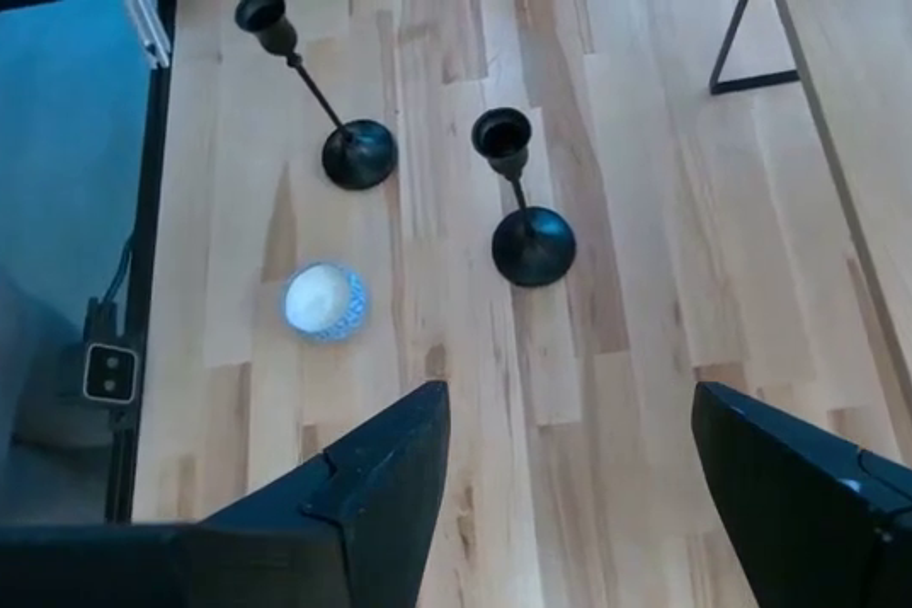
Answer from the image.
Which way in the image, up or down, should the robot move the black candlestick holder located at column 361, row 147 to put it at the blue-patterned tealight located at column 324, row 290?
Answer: Down
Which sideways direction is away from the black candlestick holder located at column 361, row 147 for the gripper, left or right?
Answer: Right
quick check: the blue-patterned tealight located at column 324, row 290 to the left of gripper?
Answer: Yep
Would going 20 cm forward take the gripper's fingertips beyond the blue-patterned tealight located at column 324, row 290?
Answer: Nope
